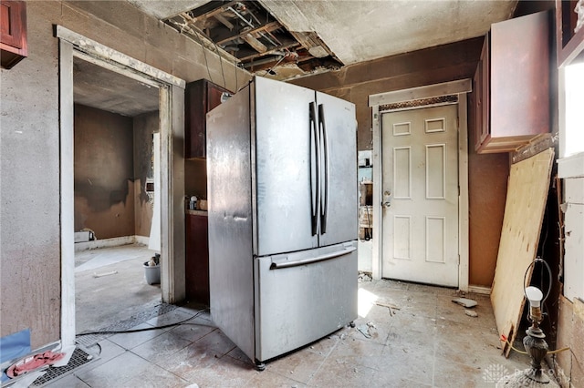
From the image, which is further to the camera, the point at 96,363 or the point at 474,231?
the point at 474,231

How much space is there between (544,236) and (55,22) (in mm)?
3861

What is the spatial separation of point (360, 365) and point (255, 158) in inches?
60.7

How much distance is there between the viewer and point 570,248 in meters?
1.54

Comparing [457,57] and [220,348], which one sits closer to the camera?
[220,348]

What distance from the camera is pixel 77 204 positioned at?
211 inches

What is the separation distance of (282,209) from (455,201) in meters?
2.37

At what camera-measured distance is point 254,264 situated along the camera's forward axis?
1748 mm

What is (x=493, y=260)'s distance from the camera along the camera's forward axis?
117 inches

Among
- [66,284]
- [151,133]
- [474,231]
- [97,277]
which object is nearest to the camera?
[66,284]

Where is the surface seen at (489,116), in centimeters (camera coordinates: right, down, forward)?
(151, -59, 204)

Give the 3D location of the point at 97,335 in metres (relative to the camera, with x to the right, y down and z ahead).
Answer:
(-1.59, 1.16, 2.18)

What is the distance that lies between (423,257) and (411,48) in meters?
2.55

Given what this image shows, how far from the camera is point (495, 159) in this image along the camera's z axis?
2.95 metres

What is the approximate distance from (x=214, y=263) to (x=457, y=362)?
74.8 inches

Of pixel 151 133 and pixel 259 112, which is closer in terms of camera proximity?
pixel 259 112

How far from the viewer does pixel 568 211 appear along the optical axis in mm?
1564

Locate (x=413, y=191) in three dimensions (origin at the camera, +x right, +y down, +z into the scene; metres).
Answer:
(1.52, -0.03, 3.34)

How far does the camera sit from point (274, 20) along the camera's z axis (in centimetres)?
274

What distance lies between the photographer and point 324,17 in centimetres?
266

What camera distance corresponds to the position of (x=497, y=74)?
1.95 m

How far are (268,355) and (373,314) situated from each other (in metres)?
1.20

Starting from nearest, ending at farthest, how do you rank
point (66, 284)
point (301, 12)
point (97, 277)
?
point (66, 284)
point (301, 12)
point (97, 277)
